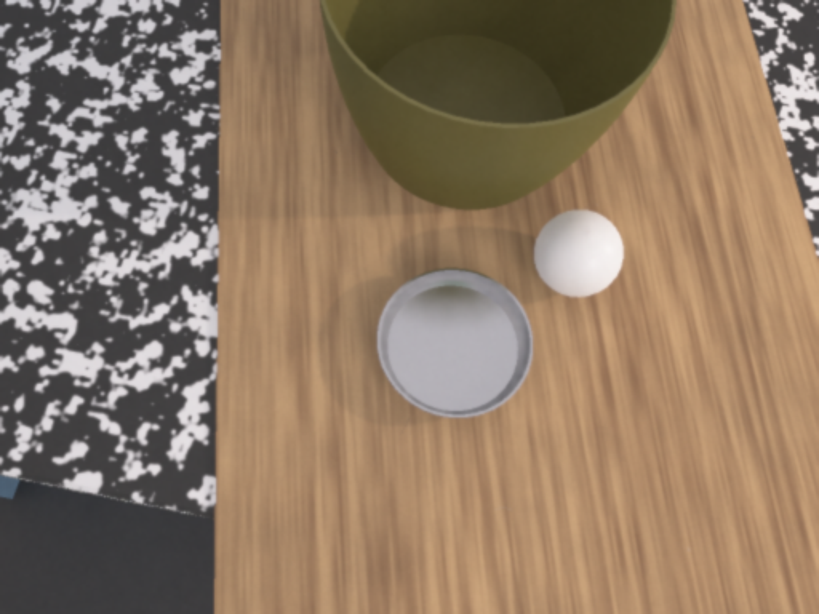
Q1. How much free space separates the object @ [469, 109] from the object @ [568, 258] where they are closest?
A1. About 1.6 cm.

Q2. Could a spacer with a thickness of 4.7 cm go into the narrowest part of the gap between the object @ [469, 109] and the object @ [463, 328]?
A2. No.

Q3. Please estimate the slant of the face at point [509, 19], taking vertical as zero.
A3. About 17 degrees.

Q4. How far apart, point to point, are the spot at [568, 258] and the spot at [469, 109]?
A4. About 10.8 cm.

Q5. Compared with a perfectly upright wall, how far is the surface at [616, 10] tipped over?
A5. About 8 degrees.

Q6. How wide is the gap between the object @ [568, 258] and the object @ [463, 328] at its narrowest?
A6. About 1.6 cm.

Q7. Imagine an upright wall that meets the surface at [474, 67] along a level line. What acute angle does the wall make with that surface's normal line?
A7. About 0 degrees.

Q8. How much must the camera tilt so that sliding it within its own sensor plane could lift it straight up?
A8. About 70 degrees.

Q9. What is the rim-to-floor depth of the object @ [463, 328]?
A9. About 1.0 cm.

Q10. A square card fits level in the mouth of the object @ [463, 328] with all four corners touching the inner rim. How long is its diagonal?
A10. About 6.7 cm.

